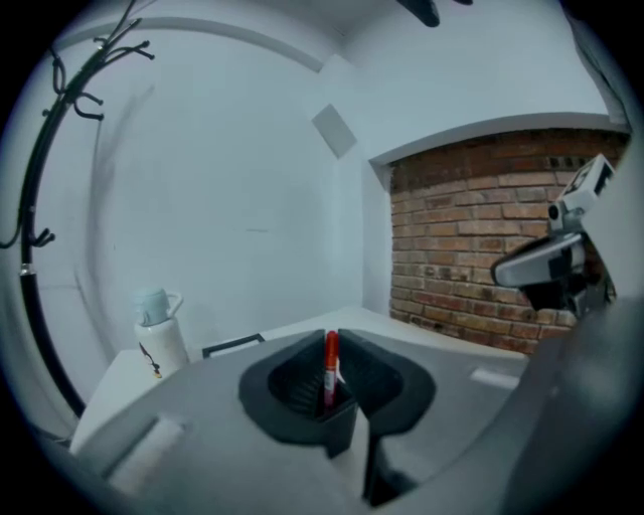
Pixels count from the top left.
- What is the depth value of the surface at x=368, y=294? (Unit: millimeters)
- 622 millimeters.
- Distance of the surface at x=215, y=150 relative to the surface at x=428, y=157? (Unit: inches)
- 32.1 inches.
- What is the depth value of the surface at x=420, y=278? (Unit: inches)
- 22.9 inches.
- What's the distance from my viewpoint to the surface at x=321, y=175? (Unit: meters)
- 0.628 meters.
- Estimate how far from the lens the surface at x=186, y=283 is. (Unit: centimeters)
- 34.4 centimeters.
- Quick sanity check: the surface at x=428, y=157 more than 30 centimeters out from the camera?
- Yes.
